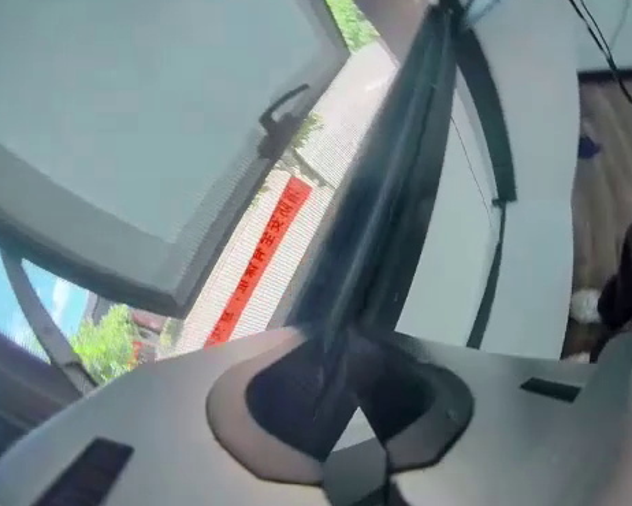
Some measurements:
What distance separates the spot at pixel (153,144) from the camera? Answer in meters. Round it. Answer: 0.25
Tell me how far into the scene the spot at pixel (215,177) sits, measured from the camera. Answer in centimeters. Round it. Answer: 35
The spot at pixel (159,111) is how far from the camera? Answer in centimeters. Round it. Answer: 24
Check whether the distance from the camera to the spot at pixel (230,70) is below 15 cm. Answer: no
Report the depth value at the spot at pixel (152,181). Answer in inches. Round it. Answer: 11
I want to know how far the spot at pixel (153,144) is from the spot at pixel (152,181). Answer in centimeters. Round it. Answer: 6
